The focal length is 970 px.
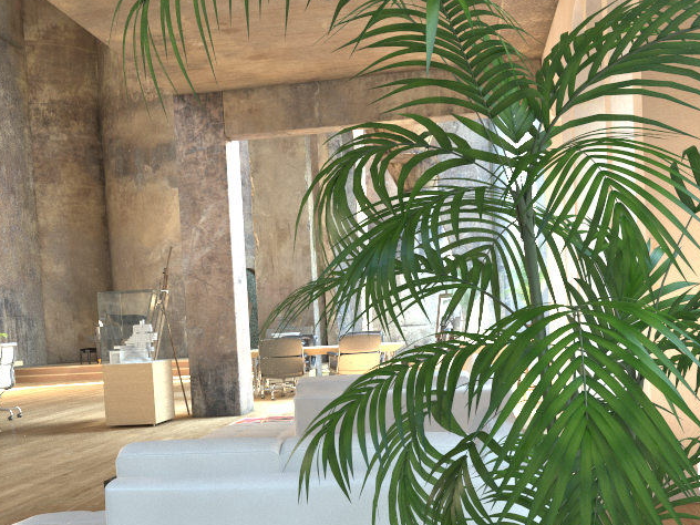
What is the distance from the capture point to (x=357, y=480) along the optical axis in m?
2.73

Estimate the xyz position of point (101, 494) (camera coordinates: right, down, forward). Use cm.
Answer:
(-166, 154, 627)

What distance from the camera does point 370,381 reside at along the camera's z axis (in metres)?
1.68

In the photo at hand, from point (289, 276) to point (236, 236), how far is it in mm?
6694

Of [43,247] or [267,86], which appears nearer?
[267,86]

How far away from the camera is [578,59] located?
5.70 feet

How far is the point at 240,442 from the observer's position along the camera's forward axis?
9.58 feet

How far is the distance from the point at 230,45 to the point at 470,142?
8.53 meters

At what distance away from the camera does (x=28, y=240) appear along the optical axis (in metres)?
25.6

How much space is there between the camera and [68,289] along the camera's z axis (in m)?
26.5

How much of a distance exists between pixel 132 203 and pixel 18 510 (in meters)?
20.8

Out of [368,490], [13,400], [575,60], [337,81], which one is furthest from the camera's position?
[13,400]

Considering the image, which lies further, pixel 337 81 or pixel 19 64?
pixel 19 64

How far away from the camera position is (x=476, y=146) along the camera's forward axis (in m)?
17.8

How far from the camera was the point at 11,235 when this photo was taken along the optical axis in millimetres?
24647

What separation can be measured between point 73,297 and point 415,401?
26.1 m

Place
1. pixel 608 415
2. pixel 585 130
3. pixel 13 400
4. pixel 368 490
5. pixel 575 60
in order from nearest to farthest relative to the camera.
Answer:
pixel 608 415
pixel 575 60
pixel 368 490
pixel 585 130
pixel 13 400

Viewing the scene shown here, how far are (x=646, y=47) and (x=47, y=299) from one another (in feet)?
85.3

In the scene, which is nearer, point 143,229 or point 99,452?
point 99,452

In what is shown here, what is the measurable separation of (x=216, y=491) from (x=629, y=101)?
4554mm

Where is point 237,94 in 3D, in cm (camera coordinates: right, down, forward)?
(-133, -195, 1173)

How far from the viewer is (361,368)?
13652mm

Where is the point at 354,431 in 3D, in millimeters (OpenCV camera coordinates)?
(33, 1050, 5999)
